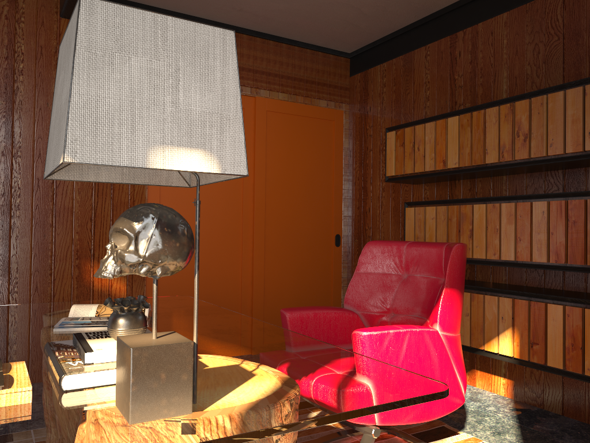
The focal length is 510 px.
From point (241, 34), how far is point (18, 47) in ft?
5.19

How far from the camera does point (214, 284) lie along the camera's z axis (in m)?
3.92

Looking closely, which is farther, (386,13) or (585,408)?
(386,13)

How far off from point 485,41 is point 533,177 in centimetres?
98

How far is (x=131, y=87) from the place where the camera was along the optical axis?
85 centimetres

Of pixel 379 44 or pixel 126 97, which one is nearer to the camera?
pixel 126 97

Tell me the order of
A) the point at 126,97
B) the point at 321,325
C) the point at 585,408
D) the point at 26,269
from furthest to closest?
1. the point at 26,269
2. the point at 585,408
3. the point at 321,325
4. the point at 126,97

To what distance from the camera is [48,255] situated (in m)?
3.28

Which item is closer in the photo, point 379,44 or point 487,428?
point 487,428

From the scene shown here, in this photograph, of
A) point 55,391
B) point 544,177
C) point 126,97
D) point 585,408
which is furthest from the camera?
point 544,177

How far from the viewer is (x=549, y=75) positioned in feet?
9.59

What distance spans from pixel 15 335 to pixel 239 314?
0.85m

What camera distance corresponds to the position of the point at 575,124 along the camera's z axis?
2462mm

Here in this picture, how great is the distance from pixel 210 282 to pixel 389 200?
1548 millimetres

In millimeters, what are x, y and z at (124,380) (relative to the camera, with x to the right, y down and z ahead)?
(-323, 302, 968)

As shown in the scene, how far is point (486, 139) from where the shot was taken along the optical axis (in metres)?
2.91

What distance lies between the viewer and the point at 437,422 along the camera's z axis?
8.75 feet

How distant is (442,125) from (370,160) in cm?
113

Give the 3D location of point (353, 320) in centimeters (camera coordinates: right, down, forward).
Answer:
(27, 45, 232)

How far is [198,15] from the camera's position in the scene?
3.77 metres

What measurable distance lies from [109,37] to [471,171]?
8.39 feet

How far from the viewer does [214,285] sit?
12.9ft

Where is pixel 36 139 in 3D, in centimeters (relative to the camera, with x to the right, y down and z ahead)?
(-165, -52, 325)
